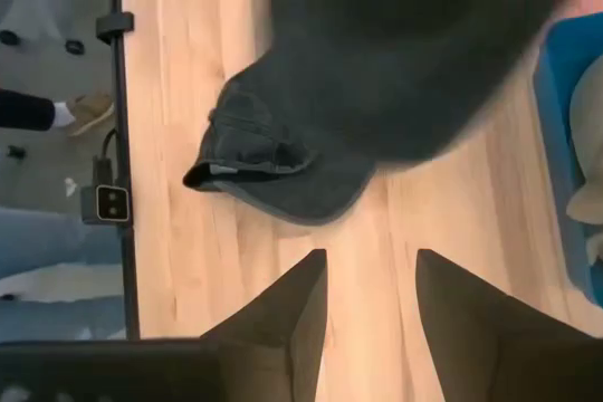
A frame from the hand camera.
Query: Suppose the dark hat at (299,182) stays put and the gripper edges left from the camera's view. Does the gap between them shrink?
Result: yes
Query: Suppose a grasp at the current spot misses the dark hat. Seen from the camera, which side of the empty grasp is the dark hat on, left or right?
Result: left
